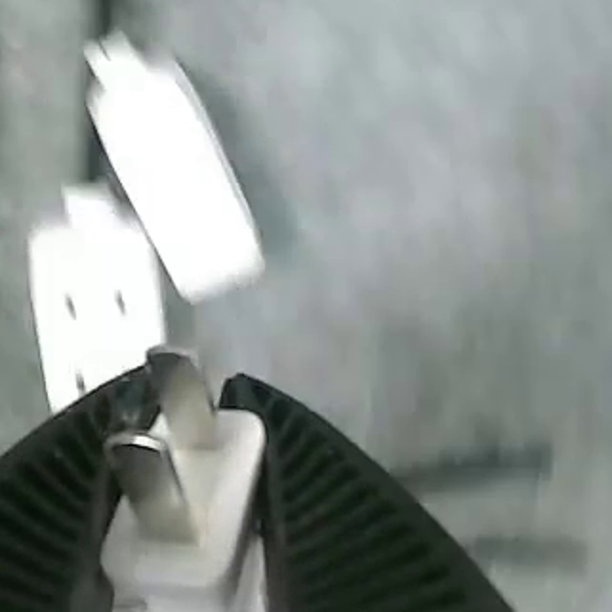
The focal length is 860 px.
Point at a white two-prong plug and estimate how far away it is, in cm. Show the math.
Location: (183, 546)
Endpoints: (112, 520), (252, 519)
Span in pixels = √((252 - 112)² + (520 - 519)²) = 140 px
Physical span ≈ 1.7 cm
Depth = focal length × physical span / span in pixels = 860 × 1.7 / 140 = 10.4 cm
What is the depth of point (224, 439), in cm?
11.5
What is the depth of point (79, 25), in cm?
19.7
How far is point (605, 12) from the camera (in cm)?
20.8
